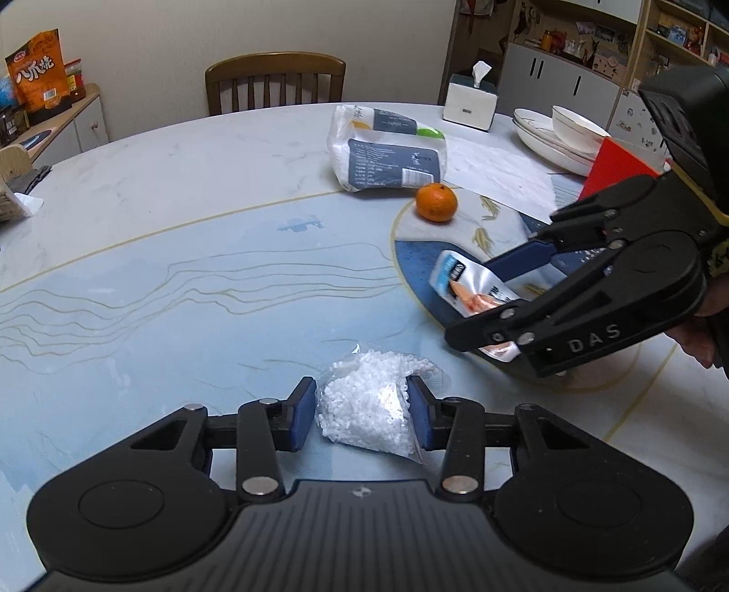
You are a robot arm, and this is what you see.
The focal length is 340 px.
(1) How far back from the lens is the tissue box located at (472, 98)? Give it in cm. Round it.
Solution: 48 cm
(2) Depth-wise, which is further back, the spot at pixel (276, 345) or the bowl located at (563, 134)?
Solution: the bowl located at (563, 134)
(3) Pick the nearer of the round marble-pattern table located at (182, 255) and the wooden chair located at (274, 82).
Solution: the round marble-pattern table
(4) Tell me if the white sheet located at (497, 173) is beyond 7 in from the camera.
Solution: yes
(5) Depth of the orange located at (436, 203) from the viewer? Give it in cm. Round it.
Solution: 28 cm
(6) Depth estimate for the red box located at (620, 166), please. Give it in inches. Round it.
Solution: 11 in
